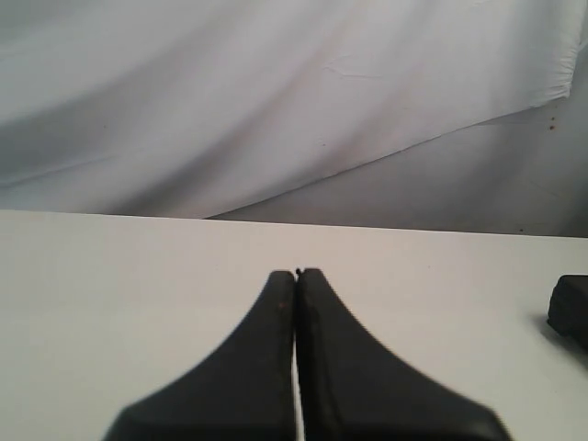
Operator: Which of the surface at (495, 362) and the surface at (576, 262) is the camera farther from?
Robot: The surface at (576, 262)
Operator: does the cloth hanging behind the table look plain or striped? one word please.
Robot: plain
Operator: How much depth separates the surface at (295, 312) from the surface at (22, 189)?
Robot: ~28.2 inches
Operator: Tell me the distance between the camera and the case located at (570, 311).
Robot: ~18.5 inches
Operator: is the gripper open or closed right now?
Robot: it looks closed, with the two fingers pressed together.
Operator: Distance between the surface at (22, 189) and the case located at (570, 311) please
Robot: ~33.4 inches
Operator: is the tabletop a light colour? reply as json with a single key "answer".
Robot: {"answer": "yes"}
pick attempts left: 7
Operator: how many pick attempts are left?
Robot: 7 pick attempts left
